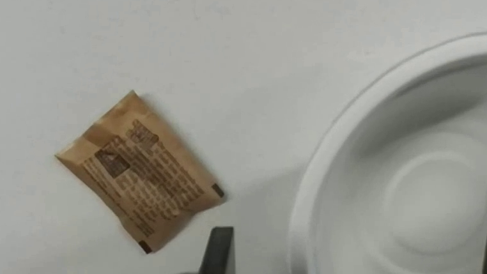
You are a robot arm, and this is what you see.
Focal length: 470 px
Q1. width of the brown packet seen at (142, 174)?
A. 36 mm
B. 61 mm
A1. B

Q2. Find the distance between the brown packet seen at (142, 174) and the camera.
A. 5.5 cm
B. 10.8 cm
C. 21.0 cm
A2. C

